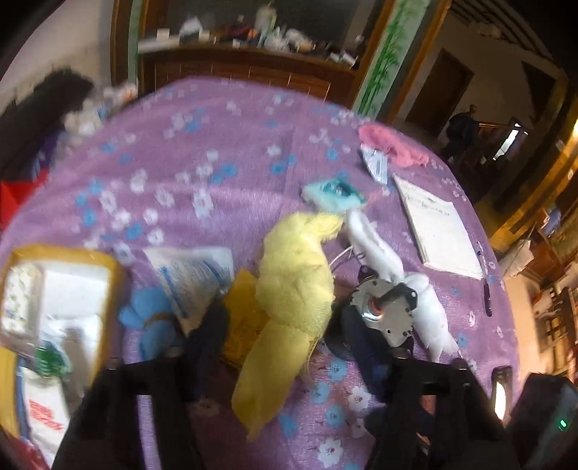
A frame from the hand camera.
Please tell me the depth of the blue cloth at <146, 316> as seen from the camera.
Approx. 13 centimetres.
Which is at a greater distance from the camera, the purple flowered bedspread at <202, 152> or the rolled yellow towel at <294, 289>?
The purple flowered bedspread.
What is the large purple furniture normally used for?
It is a bed, used for sleeping or resting.
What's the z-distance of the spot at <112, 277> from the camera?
Approx. 13 centimetres.
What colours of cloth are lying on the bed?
Yellow, white, blue, pink and teal
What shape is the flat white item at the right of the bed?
Rectangular
